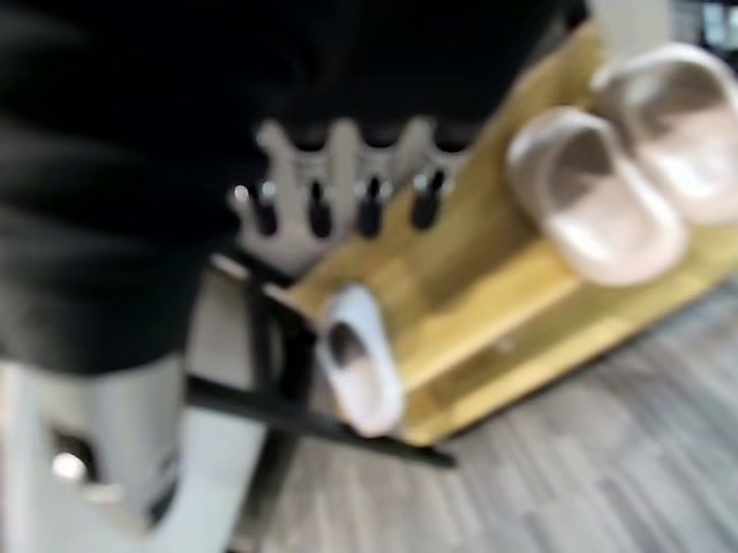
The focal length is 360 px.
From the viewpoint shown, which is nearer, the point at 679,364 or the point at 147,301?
the point at 147,301

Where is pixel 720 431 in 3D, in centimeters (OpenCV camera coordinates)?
(44.5, 16.7, 43.5)

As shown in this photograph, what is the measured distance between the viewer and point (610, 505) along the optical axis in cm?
47.2

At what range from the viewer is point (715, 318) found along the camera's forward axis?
1.594 ft

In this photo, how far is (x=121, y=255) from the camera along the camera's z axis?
53mm

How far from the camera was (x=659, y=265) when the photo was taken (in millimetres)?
333

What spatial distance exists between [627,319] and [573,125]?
264 millimetres

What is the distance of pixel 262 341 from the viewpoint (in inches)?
17.33

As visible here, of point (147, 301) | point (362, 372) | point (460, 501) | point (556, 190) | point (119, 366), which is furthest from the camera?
point (460, 501)

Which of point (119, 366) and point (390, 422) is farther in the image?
point (390, 422)

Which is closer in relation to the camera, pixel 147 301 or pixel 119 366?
pixel 147 301

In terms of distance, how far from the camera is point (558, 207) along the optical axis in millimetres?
393

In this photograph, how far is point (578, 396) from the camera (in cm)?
54.9

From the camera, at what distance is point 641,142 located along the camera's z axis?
35.8 centimetres

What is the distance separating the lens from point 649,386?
50.0 cm

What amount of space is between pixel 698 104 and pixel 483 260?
24.1 centimetres

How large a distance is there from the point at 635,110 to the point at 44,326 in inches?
19.15

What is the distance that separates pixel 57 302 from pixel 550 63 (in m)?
0.532

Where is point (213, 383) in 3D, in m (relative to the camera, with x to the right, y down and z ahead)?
(-0.132, 0.084, 0.343)

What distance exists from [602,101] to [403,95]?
1.462 ft

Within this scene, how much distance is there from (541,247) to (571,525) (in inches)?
14.93

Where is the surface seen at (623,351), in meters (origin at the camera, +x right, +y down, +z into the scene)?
(0.398, 0.085, 0.537)

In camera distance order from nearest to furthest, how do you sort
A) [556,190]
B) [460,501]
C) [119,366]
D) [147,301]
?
[147,301] → [119,366] → [556,190] → [460,501]
